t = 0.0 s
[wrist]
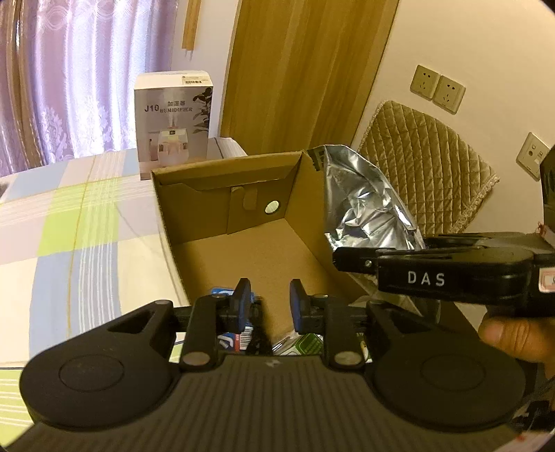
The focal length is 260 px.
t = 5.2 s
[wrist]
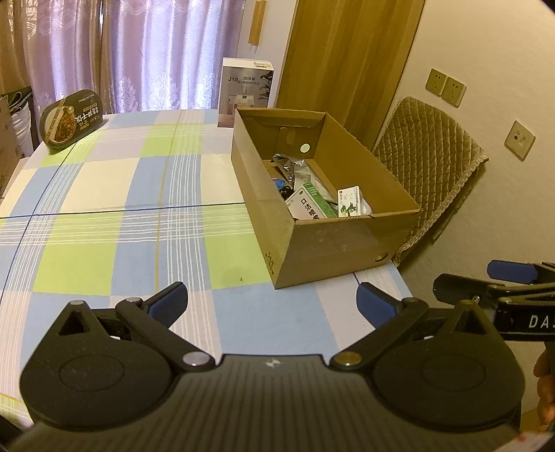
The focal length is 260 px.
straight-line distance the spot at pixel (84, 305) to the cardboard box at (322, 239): 26.1 centimetres
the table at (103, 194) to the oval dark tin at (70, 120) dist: 30.3 centimetres
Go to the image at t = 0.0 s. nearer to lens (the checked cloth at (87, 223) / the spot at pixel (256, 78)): The checked cloth at (87, 223)
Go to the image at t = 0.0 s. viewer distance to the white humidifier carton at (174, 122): 39.3 centimetres
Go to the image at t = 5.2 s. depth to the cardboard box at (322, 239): 30.2 centimetres
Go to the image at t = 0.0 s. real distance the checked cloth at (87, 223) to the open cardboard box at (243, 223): 26.2 centimetres
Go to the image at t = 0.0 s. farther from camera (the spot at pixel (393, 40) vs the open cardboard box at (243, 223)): The spot at pixel (393, 40)
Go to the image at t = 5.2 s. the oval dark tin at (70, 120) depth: 48.9 centimetres
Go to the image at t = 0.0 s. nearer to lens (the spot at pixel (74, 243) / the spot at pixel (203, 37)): The spot at pixel (74, 243)
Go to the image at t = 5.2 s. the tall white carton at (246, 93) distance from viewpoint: 62.1 centimetres
